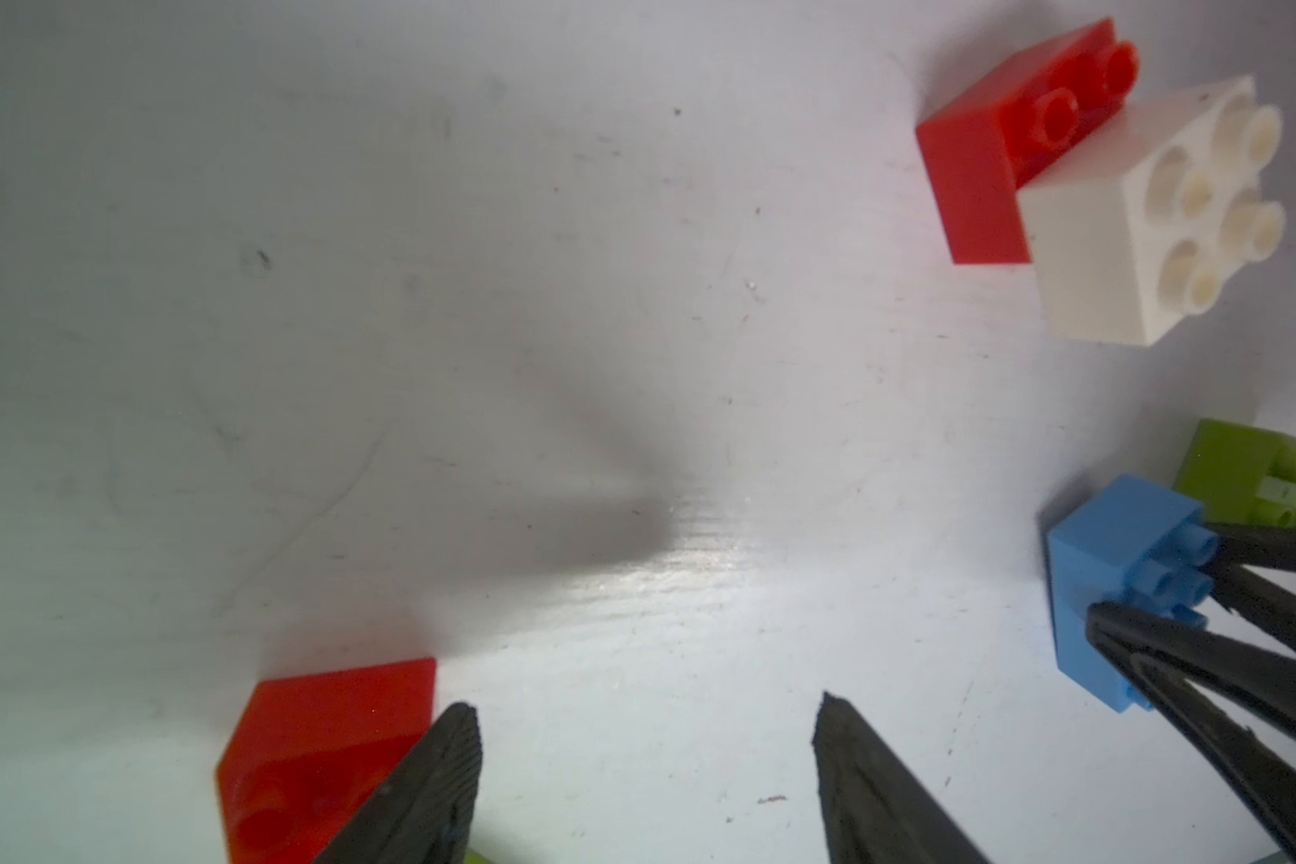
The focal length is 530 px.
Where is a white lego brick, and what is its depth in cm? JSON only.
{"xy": [1146, 213], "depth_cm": 8.9}
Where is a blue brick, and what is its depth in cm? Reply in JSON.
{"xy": [1130, 545], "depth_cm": 14.5}
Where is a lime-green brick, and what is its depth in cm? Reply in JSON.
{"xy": [1252, 472], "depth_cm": 16.0}
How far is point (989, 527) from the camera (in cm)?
15.1
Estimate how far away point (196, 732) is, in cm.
9.8
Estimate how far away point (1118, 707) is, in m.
0.158
